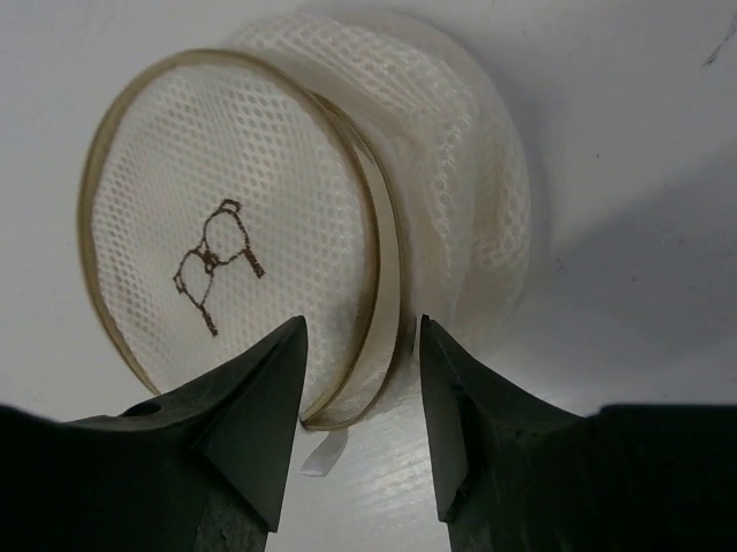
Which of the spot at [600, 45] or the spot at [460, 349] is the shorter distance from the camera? the spot at [460, 349]
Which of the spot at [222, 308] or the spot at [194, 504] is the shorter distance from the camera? the spot at [194, 504]
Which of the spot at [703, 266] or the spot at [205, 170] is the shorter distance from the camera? the spot at [703, 266]
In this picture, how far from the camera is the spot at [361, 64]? 16.6 cm
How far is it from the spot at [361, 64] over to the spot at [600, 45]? 8.2 cm
